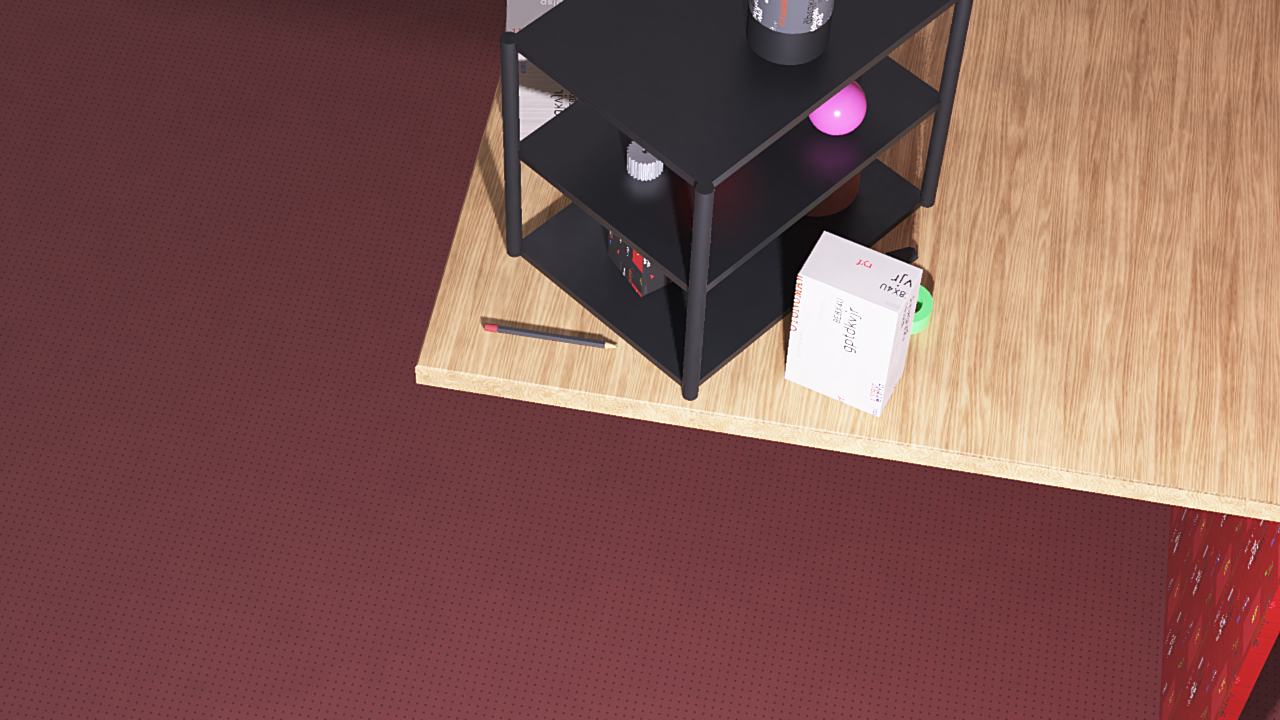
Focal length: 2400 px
[request] Work out how far the box @ column 852, row 323 is from the pencil @ column 547, row 336. (Unit: m)
[reply] About 0.3 m
[request] Is the gear @ column 642, row 163 in excess of 1.4 m from the lens? (yes/no)
[reply] Yes
[request] whats closer to the camera pixel column 1003, row 532 or the box @ column 852, row 323
[reply] The box @ column 852, row 323
[request] How far is the pencil @ column 547, row 336 from where the picture was taken in m?
[reply] About 2.3 m
[request] Find the distance between pixel column 696, row 182 and the camera. (Unit: m)
[reply] About 2.1 m
